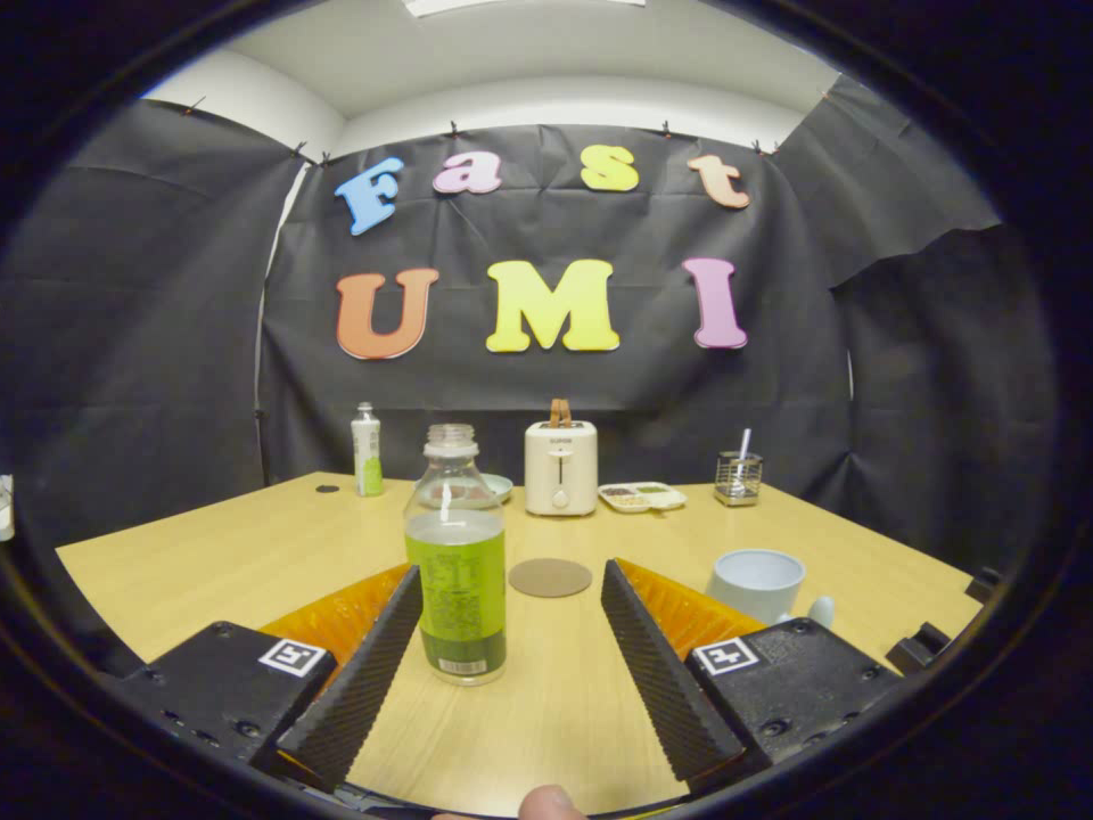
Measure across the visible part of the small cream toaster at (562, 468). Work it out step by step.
Physical span ~ 12.3 cm
Opposite edges: (525, 468), (597, 468)
Span in the image = 597 - 525 = 72 px
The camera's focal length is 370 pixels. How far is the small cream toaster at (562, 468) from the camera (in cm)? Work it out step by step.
Depth = focal length * physical span / span in the image = 370 * 12.3 / 72 = 63.2 cm
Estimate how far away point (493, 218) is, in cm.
90.1
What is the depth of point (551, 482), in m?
0.610
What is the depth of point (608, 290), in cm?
87.1
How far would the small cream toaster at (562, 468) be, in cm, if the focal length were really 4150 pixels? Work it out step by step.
Depth = focal length * physical span / span in the image = 4150 * 12.3 / 72 = 709.0 cm
